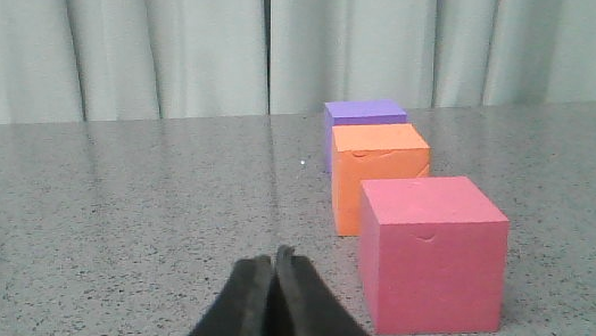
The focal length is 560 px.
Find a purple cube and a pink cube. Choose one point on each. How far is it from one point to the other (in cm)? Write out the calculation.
Purple cube: pixel (382, 111), depth ≈ 46.8 cm
Pink cube: pixel (433, 236), depth ≈ 25.8 cm
Gap across the image ≈ 8.0 cm
Depth gap = 46.8 − 25.8 = 21.0 cm
Distance = √(gap across the image² + depth gap²) = √(8.0² + 21.0²) = 22.5 cm
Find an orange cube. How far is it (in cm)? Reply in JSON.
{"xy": [388, 150], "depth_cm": 36.0}
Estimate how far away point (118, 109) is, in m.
0.72
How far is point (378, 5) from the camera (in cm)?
68.7
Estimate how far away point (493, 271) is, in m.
0.26
